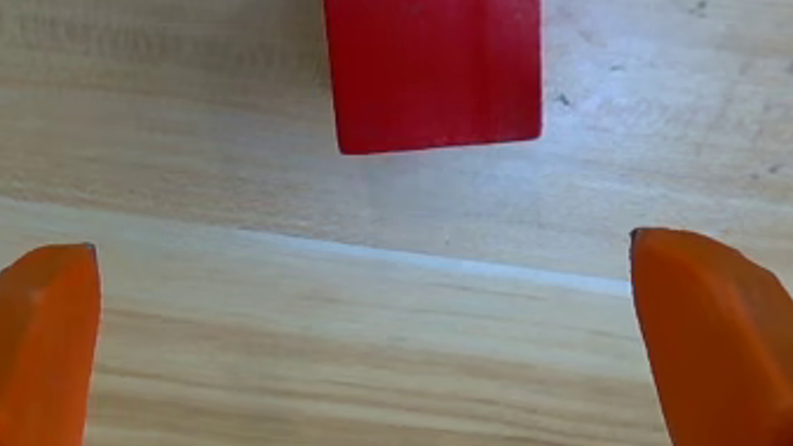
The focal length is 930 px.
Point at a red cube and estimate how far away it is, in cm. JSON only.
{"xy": [430, 31], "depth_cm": 17.2}
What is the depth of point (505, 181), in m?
0.23
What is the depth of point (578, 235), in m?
0.23
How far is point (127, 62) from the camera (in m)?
0.22
